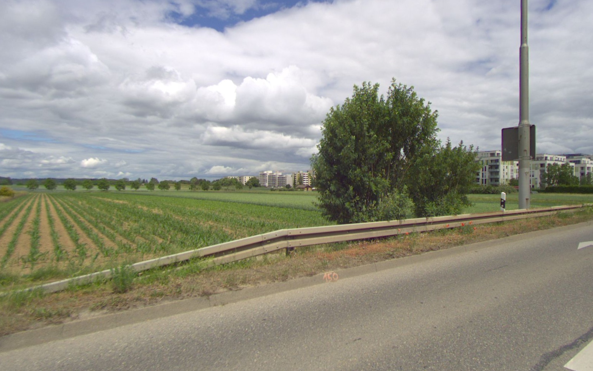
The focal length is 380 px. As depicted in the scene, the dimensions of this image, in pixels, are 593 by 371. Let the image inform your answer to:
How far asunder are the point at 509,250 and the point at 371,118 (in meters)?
4.14

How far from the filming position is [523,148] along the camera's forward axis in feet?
43.2

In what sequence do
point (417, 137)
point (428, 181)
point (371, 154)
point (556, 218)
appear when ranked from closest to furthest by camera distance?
point (371, 154) → point (417, 137) → point (428, 181) → point (556, 218)

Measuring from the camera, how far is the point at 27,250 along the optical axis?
16.0 metres

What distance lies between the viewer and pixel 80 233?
845 inches

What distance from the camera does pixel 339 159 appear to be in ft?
27.2

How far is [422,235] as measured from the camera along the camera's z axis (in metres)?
8.55

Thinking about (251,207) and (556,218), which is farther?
(251,207)

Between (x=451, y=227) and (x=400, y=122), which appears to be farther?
(x=451, y=227)

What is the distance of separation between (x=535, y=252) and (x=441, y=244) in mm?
2181

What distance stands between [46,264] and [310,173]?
9.81 meters

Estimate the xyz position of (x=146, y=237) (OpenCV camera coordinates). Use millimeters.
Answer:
(-7389, 2460, 19206)

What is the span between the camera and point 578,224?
500 inches

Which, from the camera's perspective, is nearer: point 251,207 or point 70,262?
point 70,262

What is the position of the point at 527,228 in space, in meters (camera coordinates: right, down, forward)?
(6.63, 1.17, 10.43)

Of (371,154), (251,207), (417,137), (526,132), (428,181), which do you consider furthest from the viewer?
(251,207)

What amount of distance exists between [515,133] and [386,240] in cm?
942

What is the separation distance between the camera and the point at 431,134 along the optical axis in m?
8.43

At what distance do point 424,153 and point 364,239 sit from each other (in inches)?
94.5

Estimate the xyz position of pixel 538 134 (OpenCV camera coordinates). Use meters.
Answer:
(8.85, -1.80, 13.22)

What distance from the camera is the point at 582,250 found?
26.8ft

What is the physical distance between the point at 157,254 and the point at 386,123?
9413 mm

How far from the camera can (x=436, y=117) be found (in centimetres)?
875
